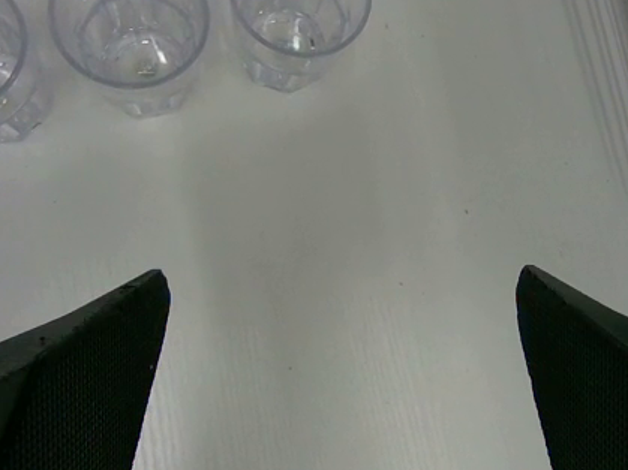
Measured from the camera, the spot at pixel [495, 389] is 42.1 cm away.
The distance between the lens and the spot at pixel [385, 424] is 40.5 cm.
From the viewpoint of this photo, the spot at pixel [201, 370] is 38.9 cm away.
